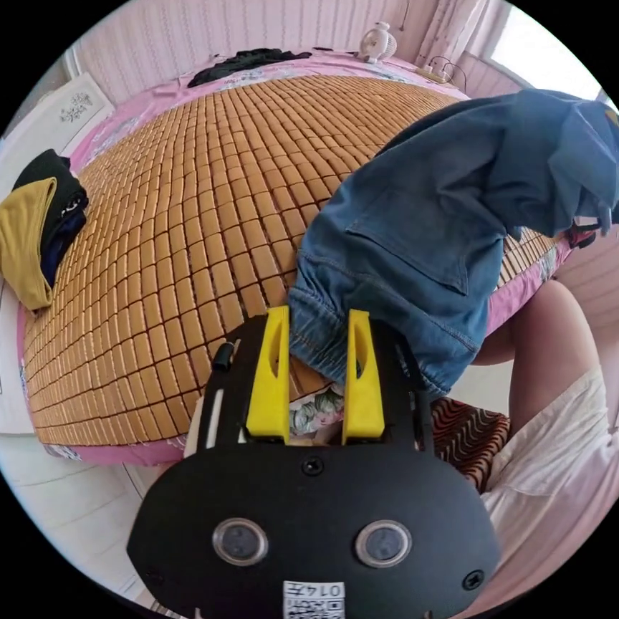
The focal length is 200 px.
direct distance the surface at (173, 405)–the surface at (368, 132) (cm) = 69.3
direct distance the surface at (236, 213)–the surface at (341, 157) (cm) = 24.4
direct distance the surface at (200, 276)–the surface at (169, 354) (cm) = 12.2
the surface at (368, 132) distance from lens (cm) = 38.5
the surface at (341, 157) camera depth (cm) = 34.4
